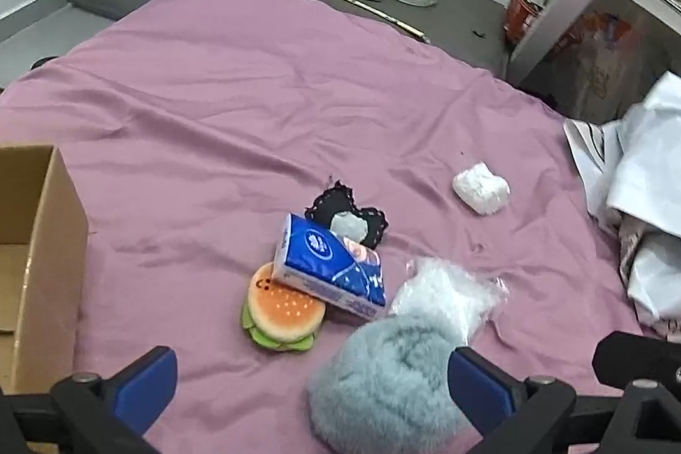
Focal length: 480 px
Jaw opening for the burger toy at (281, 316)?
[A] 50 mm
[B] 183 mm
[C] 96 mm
A
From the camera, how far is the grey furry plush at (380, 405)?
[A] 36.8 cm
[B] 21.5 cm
B
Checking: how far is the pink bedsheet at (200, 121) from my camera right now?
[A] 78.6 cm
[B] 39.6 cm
B
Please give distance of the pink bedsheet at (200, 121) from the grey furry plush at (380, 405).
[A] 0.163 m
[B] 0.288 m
B
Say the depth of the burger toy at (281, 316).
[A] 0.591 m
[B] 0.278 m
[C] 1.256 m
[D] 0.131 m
B
